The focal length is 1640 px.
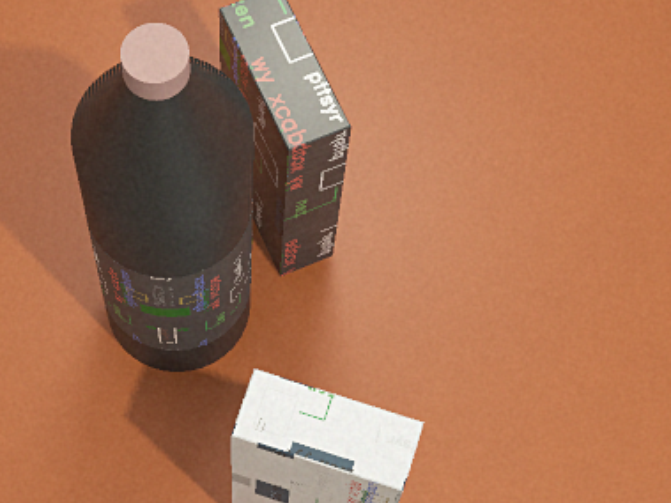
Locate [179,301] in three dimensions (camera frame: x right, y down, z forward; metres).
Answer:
(-0.083, 0.027, 0.869)

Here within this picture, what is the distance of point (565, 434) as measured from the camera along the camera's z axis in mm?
978

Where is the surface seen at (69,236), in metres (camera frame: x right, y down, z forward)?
(-0.165, -0.009, 1.008)

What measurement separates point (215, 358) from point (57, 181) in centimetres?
15.6

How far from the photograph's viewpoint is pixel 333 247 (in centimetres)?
99.9

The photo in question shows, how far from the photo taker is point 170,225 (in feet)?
2.540

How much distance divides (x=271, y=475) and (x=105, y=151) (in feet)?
0.636

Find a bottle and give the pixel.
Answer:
(169, 201)

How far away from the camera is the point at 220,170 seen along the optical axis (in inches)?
30.00

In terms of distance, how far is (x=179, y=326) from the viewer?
2.969 feet

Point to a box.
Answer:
(319, 464)

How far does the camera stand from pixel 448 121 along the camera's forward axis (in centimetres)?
105.3

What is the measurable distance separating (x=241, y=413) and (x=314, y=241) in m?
0.206

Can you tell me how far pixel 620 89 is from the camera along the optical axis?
3.504 ft

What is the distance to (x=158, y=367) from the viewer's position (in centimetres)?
97.5
